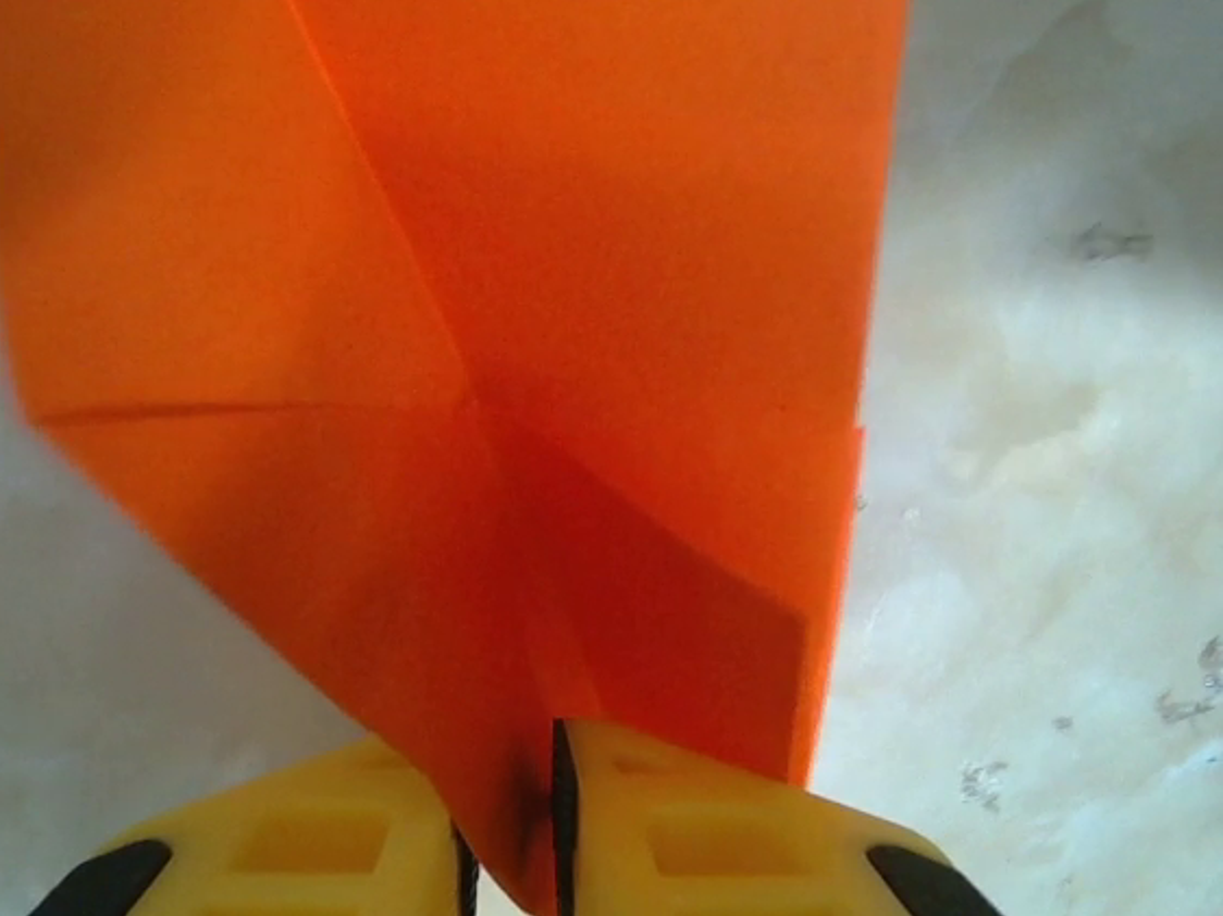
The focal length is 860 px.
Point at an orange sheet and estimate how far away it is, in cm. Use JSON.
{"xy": [431, 246], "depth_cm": 9.2}
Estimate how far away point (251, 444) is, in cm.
8.0
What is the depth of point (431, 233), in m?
0.092
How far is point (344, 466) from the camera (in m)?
0.084
